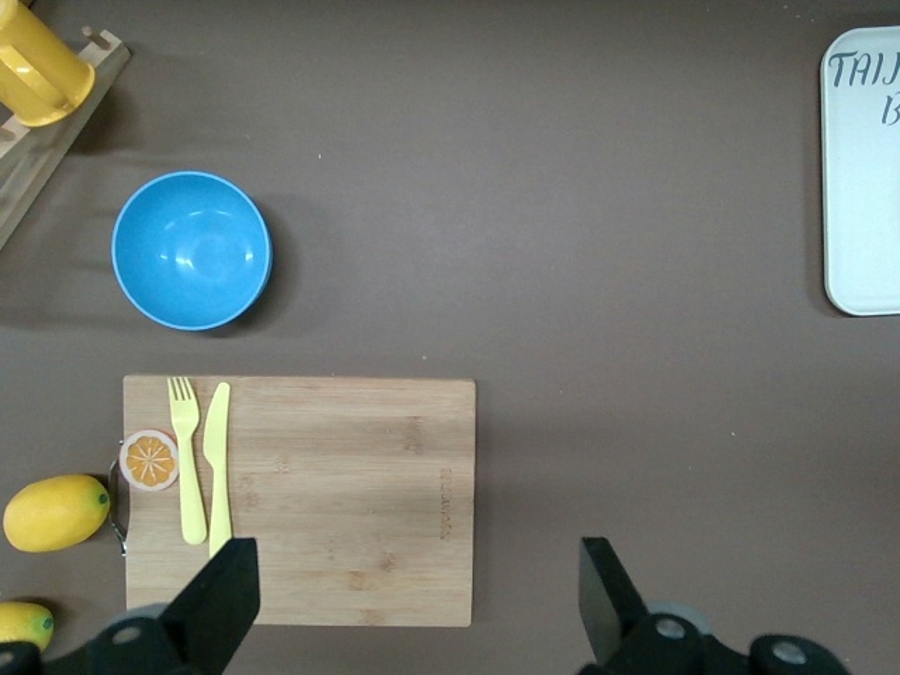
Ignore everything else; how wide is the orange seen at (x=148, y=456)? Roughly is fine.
5 centimeters
